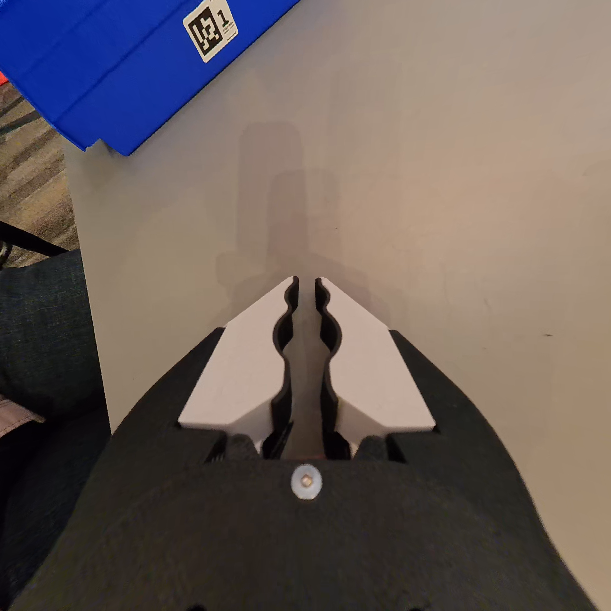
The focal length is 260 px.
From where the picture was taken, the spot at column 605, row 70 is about 145 mm away.
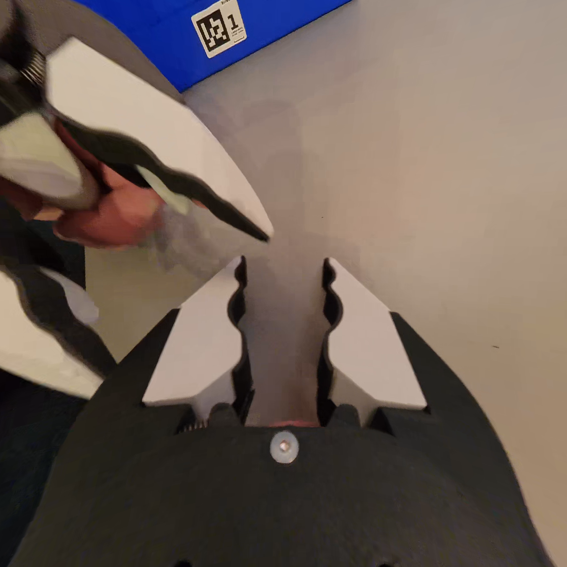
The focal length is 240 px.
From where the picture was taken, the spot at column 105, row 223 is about 119 mm away.
